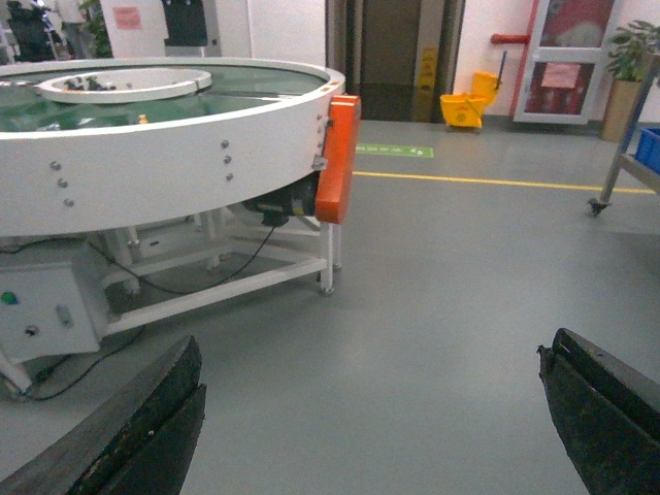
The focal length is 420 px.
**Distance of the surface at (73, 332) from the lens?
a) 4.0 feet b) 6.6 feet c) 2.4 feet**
a) 4.0 feet

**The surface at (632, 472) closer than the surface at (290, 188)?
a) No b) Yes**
b) Yes

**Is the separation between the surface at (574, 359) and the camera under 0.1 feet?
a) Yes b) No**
b) No

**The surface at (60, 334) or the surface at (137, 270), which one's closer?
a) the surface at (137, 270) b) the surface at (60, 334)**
b) the surface at (60, 334)

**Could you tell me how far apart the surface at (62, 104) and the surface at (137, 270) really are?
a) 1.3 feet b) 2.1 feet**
b) 2.1 feet

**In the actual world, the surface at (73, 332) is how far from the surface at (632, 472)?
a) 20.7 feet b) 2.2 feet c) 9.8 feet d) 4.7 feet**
d) 4.7 feet

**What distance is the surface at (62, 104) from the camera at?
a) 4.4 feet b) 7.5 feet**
a) 4.4 feet

